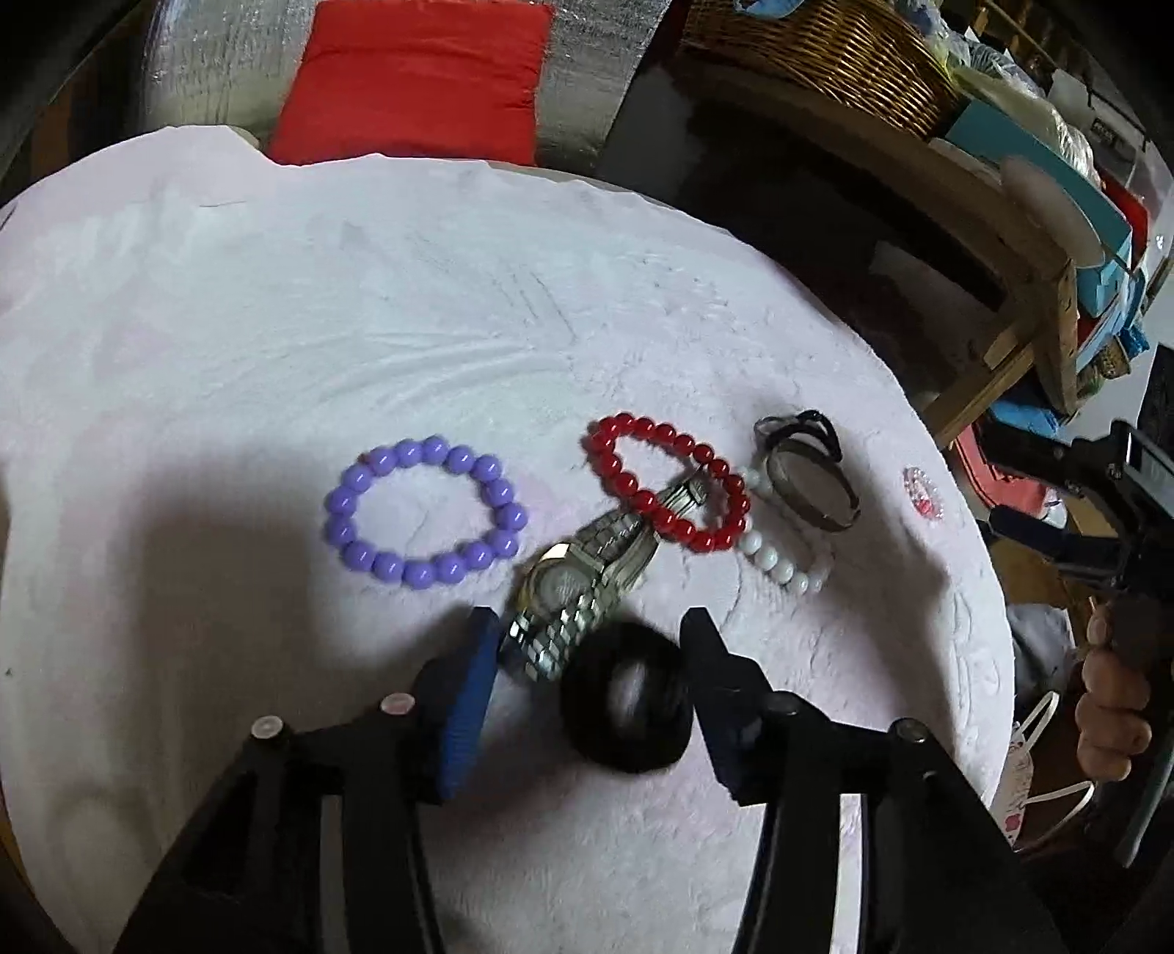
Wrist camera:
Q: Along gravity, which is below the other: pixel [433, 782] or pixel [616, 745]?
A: pixel [616, 745]
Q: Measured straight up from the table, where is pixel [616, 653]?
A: 1.9 cm
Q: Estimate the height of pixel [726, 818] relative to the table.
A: 0.0 cm
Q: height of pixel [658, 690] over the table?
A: 2.1 cm
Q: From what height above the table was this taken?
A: 12.4 cm
